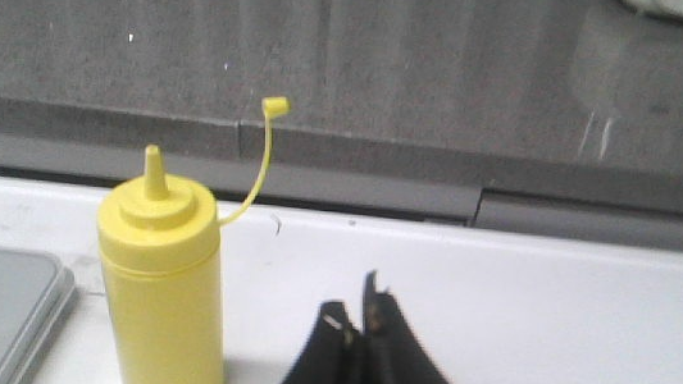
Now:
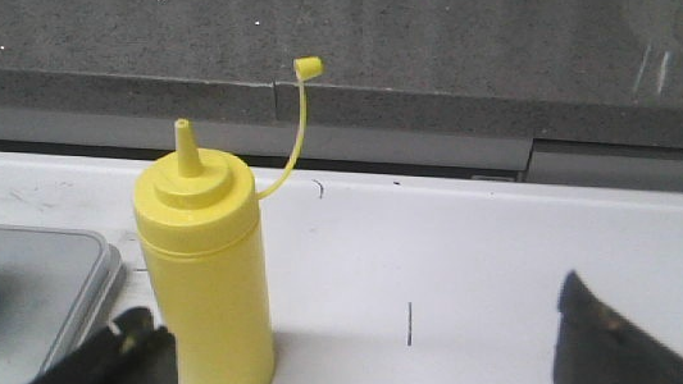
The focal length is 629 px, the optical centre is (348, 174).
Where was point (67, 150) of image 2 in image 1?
[25, 177]
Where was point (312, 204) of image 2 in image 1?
[268, 239]
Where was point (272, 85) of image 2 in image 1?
[236, 123]
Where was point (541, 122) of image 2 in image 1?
[490, 173]
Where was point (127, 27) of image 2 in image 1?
[98, 61]
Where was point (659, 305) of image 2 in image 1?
[593, 350]
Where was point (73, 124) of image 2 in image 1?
[35, 151]
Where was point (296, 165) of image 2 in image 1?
[257, 198]
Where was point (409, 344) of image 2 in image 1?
hidden
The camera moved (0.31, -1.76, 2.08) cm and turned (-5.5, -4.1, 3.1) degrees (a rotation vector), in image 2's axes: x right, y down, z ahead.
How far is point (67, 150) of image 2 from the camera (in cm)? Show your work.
In image 1: (25, 177)
Lens distortion: small
Without the rotation = (25, 177) rotated by (5.5, 4.1, -3.1) degrees = (78, 133)
Parallax in y = 133 - 150 = -17 px
Pixels from centre = 133 - 174 = -41 px
Depth = (focal length · move down - pixels from centre · move ahead) / parallax = (629 · (-1.76) - (-41) · 2.08) / (-17) = (-1107.04 - (-85.28)) / (-17) = -1021.76 / (-17) = 60.1 cm
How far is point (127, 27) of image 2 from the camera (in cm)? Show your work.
In image 1: (98, 61)
Lens distortion: small
Without the rotation = (98, 61) rotated by (5.5, 4.1, -3.1) degrees = (137, 14)
Parallax in y = 14 - 27 = -13 px
Pixels from centre = 14 - 174 = -160 px
Depth = (focal length · move down - pixels from centre · move ahead) / parallax = (629 · (-1.76) - (-160) · 2.08) / (-13) = (-1107.04 - (-332.8)) / (-13) = -774.24 / (-13) = 59.6 cm
